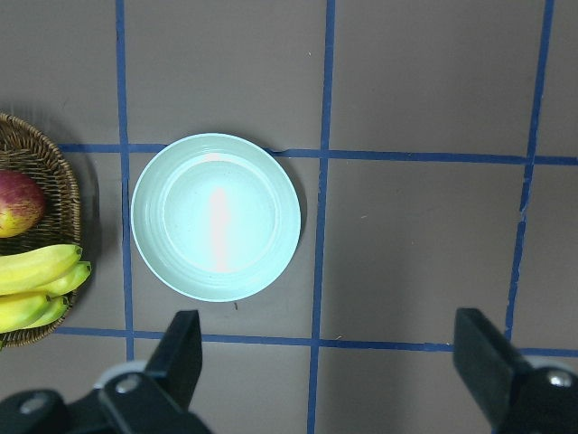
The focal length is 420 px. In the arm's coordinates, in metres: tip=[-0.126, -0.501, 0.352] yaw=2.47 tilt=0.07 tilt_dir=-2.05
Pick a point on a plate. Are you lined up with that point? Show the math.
Plate: pixel (215, 216)
Where the gripper would land: (316, 207)
Error right in the picture ≈ -0.122 m
Error up in the picture ≈ -0.009 m
Picture right, in the arm's axes = (cos(yaw), sin(yaw)) = (cos(2.47), sin(2.47)) = (-0.783, 0.622)
Picture up, in the arm's axes = (-sin(yaw), cos(yaw)) = (-0.622, -0.783)
Move = error right × picture right + error up × picture up = -0.122 × (-0.783, 0.622) + (-0.009) × (-0.622, -0.783) = (0.101, -0.069) m
New position = tip + move = (-0.126, -0.501) + (0.101, -0.069) = (-0.025, -0.570) m
Distance to move = √(0.101² + (-0.069)²) = 0.122 m
Lined up (within 0.02 m)? 0.122 ≥ 0.02, so no
